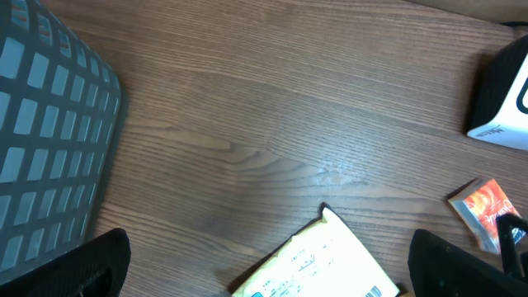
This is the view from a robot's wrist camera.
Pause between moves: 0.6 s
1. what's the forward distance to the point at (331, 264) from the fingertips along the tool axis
The point at (331, 264) is 0.155 metres ahead.
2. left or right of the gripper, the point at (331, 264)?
Confirmed: right.
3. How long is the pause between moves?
0.6 s
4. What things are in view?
A grey slotted basket, a pale flat item with colored marks, a small orange and white item, and a black and white object are on a wooden surface.
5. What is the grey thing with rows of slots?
It looks like a plastic basket.
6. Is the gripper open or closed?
It's open.
